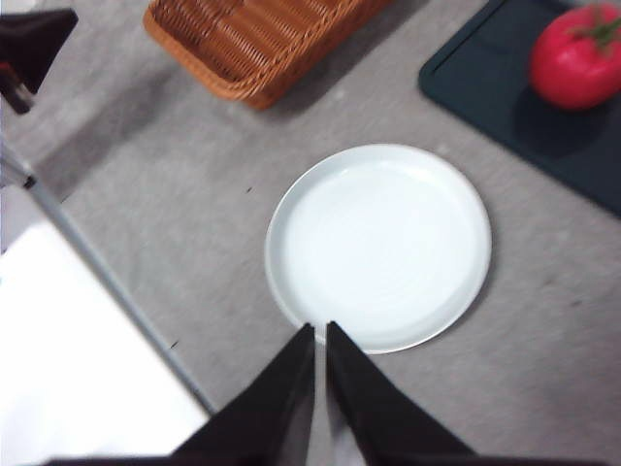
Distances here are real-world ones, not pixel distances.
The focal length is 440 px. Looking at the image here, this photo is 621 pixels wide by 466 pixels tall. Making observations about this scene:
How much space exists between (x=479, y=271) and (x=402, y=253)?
0.063m

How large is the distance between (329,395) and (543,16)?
0.465m

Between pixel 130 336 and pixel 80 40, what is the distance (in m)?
0.422

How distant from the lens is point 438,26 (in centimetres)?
46.1

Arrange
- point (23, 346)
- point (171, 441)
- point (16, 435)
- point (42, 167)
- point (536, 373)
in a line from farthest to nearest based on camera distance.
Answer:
point (42, 167) > point (23, 346) > point (16, 435) > point (171, 441) > point (536, 373)

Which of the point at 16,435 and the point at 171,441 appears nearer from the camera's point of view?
the point at 171,441

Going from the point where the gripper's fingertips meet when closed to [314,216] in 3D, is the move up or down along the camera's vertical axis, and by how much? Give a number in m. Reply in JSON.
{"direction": "up", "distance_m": 0.044}

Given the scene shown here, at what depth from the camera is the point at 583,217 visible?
0.354 m

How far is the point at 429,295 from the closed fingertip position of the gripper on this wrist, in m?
0.248

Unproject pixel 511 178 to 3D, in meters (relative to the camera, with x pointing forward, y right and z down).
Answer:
(0.380, 0.168, -0.046)

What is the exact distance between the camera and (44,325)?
425 millimetres

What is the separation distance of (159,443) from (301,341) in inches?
12.40

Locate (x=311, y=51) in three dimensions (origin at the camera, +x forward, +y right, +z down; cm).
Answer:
(43.9, -0.6, -18.0)

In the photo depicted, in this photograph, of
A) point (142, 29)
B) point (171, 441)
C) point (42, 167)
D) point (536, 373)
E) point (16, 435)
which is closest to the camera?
point (536, 373)

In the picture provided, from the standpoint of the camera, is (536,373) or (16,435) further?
(16,435)

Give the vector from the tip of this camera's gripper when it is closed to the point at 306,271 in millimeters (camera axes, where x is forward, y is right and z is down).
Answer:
(262, -12, 5)

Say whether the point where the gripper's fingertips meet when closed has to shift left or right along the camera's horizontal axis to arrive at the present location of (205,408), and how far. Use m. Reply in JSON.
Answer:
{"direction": "left", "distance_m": 0.094}

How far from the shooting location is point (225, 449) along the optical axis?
67 millimetres

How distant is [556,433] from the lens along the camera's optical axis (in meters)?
0.303

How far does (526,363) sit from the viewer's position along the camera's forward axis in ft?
1.061

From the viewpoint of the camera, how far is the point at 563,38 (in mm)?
343

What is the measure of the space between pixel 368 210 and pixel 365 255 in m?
0.044

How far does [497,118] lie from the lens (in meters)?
0.401

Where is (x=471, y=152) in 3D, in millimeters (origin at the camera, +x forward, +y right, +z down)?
(398, 139, -72)

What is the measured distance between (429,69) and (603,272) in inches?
9.53

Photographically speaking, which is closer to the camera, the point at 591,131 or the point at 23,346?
the point at 591,131

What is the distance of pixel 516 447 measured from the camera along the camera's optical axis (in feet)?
1.000
